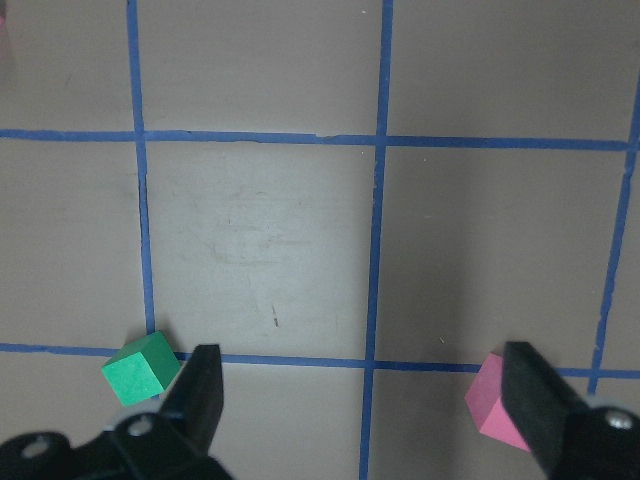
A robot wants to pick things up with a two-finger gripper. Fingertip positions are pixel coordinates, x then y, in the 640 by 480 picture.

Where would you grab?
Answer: [[126, 332], [166, 393]]

